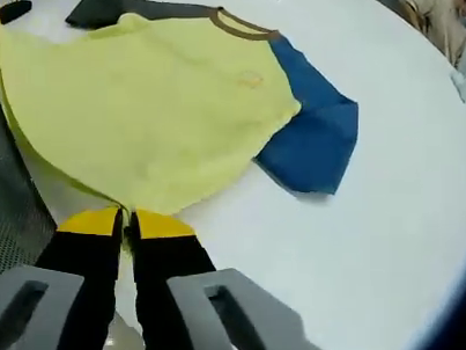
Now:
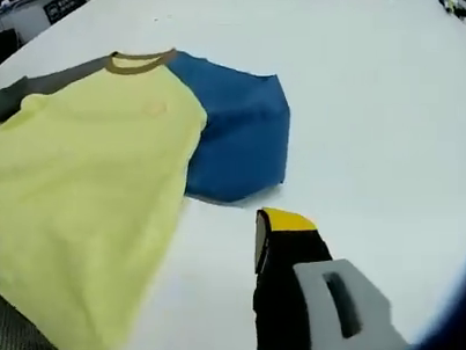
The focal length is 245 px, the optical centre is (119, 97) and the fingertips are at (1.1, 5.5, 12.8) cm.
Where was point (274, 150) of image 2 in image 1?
[336, 165]
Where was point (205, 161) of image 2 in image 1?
[281, 143]
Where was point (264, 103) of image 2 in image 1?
[341, 122]
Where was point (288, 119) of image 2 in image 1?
[353, 146]
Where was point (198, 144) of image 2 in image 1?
[282, 127]
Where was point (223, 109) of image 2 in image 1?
[311, 109]
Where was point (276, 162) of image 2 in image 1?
[334, 176]
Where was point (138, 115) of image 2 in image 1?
[233, 77]
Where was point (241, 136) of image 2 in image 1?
[317, 139]
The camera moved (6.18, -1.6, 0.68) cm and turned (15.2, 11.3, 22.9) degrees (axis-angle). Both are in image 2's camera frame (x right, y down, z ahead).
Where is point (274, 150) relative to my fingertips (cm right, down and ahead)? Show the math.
In image 1: (336, 165)
Lens distortion: too large to triangulate
Depth ≈ 19.7 cm
Right of the camera ≈ 14.8 cm
Down from the camera ≈ 5.1 cm
Offset = (right, down, depth) - fingertips = (14.8, 5.1, 19.7) - (1.1, 5.5, 12.8) = (13.7, -0.4, 6.9) cm
Between the fingers? no
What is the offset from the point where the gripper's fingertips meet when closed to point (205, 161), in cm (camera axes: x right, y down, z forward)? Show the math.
In image 1: (281, 143)
Lens distortion: too large to triangulate
Depth ≈ 22.4 cm
Right of the camera ≈ 8.4 cm
Down from the camera ≈ 6.3 cm
Offset = (right, down, depth) - fingertips = (8.4, 6.3, 22.4) - (1.1, 5.5, 12.8) = (7.3, 0.8, 9.6) cm
Between the fingers? no
